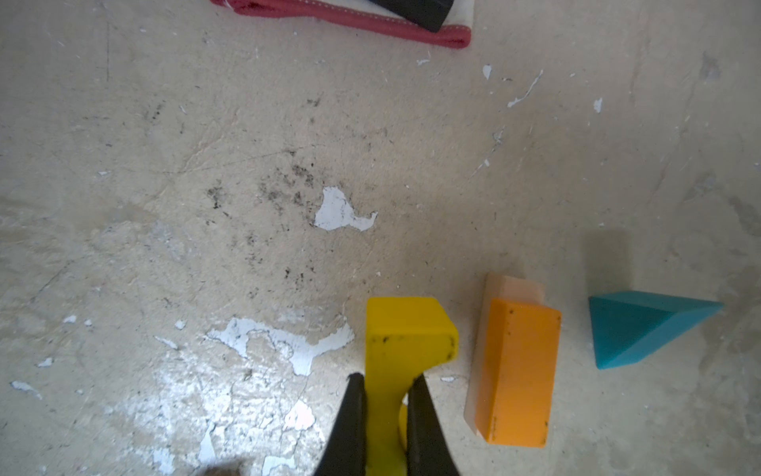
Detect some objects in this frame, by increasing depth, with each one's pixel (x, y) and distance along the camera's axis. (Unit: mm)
black plastic object: [428, 454], 60 mm
orange rectangular block: [508, 402], 115 mm
teal triangular block: [628, 327], 136 mm

